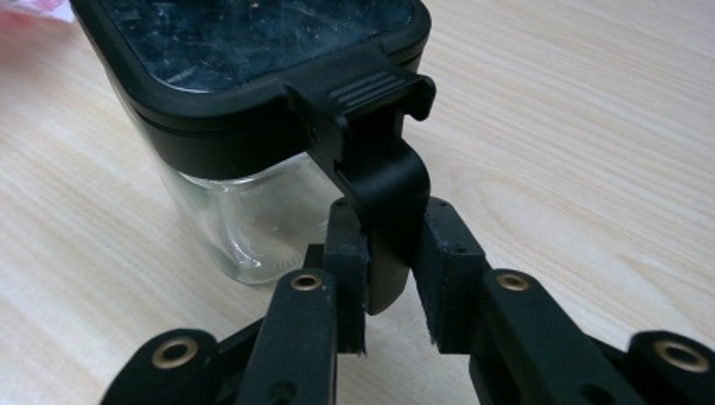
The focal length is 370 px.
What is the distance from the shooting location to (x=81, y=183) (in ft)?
0.506

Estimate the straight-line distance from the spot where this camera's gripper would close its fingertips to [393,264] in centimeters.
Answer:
2.3

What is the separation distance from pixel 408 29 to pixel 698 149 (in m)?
0.223

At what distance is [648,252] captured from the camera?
0.166m

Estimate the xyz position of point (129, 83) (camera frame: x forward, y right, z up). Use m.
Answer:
(0.073, -0.046, 0.024)

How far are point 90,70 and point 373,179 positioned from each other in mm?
197

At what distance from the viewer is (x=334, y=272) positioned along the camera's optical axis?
0.074 meters

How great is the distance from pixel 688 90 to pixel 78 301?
1.171 feet

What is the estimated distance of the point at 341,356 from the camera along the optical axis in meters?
0.127

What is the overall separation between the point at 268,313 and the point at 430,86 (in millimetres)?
53

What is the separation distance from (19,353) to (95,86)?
131 millimetres

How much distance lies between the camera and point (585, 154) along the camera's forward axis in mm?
198

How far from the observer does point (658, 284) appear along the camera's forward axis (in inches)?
6.18

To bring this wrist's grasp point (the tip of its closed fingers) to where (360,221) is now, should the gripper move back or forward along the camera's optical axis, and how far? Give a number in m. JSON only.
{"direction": "back", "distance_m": 0.032}

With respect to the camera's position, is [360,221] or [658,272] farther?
[658,272]

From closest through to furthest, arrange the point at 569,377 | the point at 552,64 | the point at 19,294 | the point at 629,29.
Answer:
1. the point at 569,377
2. the point at 19,294
3. the point at 552,64
4. the point at 629,29

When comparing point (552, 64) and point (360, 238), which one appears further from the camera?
point (552, 64)

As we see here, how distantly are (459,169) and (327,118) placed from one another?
0.409ft

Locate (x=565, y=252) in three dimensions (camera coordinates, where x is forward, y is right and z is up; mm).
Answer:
(161, 92, -22)

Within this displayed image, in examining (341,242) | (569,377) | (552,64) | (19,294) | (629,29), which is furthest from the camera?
(629,29)

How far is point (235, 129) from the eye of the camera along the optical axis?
75 millimetres

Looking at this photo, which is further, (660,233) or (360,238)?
(660,233)

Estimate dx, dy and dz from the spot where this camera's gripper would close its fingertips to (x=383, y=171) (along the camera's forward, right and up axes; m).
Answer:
(-0.035, -0.003, 0.013)

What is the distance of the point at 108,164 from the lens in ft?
0.529

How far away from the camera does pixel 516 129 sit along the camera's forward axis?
20.3 centimetres

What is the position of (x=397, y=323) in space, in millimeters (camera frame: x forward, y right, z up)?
(136, 15, -45)

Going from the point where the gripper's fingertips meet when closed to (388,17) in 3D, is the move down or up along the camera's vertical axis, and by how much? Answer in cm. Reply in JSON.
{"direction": "up", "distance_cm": 5.1}
